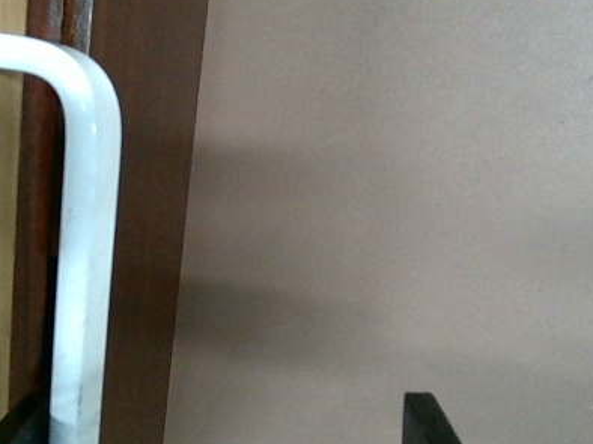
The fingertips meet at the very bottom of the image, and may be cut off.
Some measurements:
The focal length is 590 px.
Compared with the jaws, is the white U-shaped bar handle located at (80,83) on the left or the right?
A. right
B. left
B
